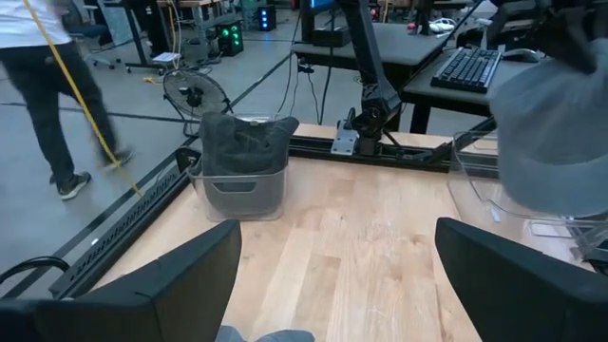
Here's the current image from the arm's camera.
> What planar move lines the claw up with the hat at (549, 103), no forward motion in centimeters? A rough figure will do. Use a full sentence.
Depth aside, aligning with the hat at (549, 103) needs a move of 29 cm to the right and 1 cm up.
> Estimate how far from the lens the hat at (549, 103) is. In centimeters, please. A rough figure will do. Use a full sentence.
The hat at (549, 103) appears at a camera distance of 38 cm.
